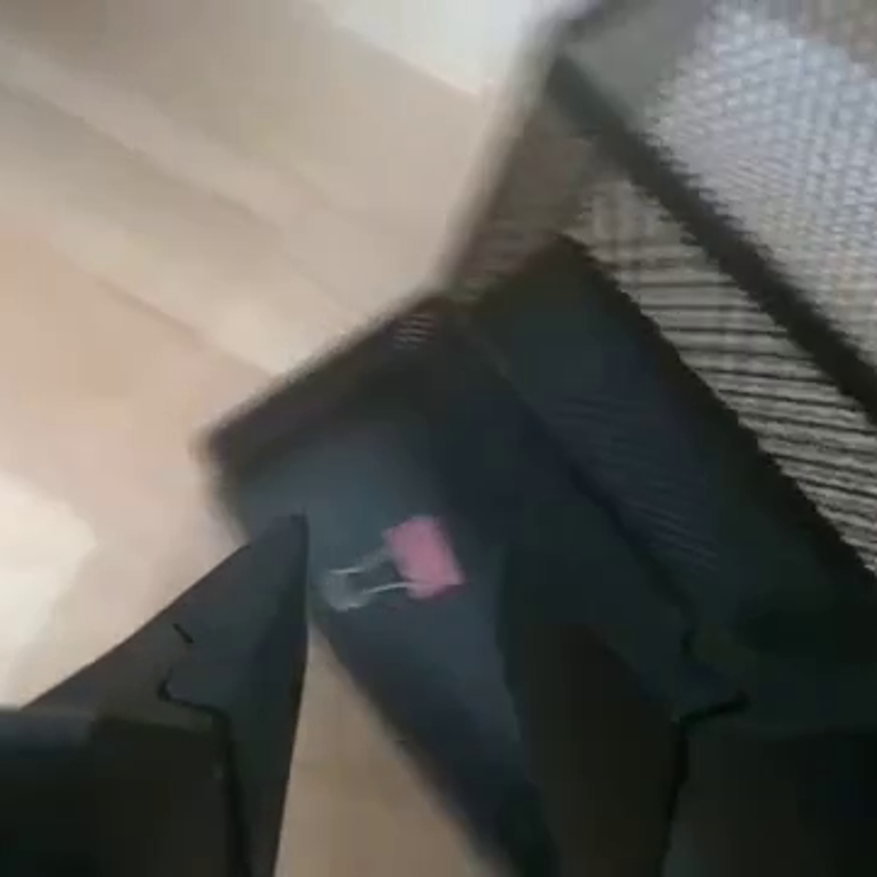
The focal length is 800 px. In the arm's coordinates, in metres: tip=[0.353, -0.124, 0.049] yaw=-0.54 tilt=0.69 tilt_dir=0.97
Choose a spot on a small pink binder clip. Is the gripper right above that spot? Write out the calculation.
Small pink binder clip: at (398, 566)
Spot straight below the gripper: (362, 614)
Error right in the picture ≈ 0.007 m
Error up in the picture ≈ 0.010 m
Picture right, in the arm's axes = (cos(yaw), sin(yaw)) = (cos(-0.54), sin(-0.54)) = (0.858, -0.514)
Picture up, in the arm's axes = (-sin(yaw), cos(yaw)) = (0.514, 0.858)
Move = error right × picture right + error up × picture up = 0.007 × (0.858, -0.514) + 0.010 × (0.514, 0.858) = (0.011, 0.005) m
New position = tip + move = (0.353, -0.124) + (0.011, 0.005) = (0.364, -0.119) m
Length of the move = √(0.011² + 0.005²) = 0.012 m
Lined up (within 0.02 m)? 0.012 < 0.02, so yes
